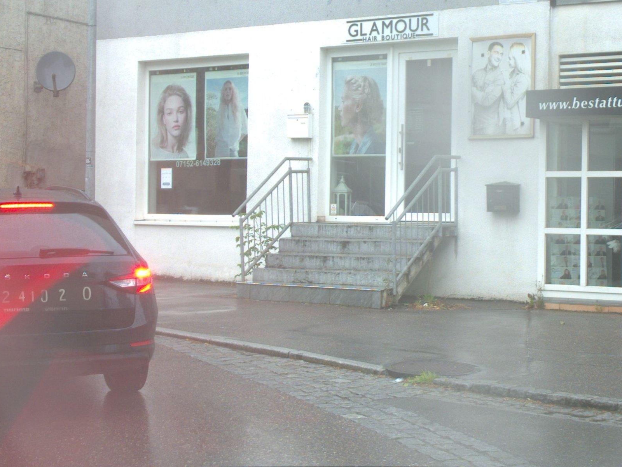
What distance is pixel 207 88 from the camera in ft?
64.8

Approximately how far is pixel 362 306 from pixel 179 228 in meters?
4.80

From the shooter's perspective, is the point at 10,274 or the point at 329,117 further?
the point at 329,117

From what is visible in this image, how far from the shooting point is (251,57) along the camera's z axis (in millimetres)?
19049

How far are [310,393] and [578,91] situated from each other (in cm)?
750

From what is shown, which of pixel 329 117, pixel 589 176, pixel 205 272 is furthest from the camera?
pixel 205 272

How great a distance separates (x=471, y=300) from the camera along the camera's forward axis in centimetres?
1677

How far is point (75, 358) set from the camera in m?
8.49

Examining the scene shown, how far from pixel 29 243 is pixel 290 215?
33.2 feet

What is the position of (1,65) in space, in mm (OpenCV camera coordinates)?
(-5136, -2764, 22161)

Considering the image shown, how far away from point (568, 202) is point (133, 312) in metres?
8.48

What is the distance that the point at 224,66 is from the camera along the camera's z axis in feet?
63.7

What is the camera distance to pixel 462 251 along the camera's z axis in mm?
16872

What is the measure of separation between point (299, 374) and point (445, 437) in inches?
107

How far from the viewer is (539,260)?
16.2 meters

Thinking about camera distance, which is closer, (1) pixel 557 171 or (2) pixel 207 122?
(1) pixel 557 171

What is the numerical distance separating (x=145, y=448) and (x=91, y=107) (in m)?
16.7

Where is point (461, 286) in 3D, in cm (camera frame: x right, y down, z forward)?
(191, 67, 1685)

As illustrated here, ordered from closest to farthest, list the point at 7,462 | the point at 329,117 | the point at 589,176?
the point at 7,462, the point at 589,176, the point at 329,117

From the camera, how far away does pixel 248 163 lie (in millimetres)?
18741

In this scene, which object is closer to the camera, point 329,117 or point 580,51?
point 580,51

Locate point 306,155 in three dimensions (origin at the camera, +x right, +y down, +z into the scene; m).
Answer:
(-0.05, -1.07, 18.26)

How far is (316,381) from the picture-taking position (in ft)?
34.5
